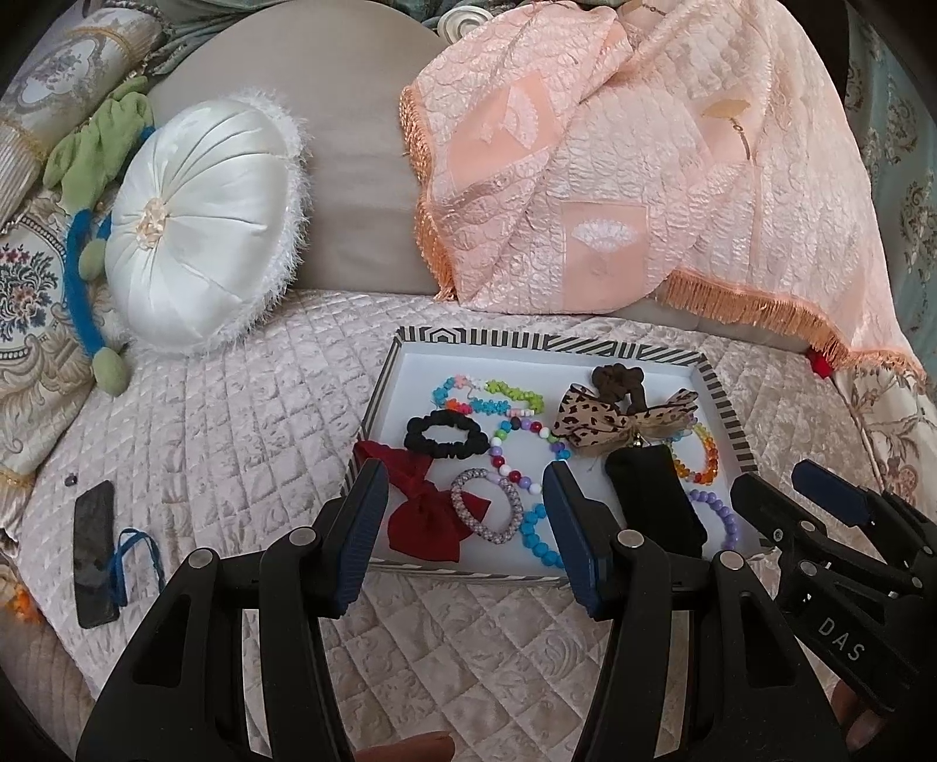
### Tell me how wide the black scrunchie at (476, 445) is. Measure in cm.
I'd say 6.5 centimeters.

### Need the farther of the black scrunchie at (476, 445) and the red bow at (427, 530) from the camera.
That would be the black scrunchie.

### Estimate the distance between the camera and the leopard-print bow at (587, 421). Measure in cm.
It's about 27.6 centimeters away.

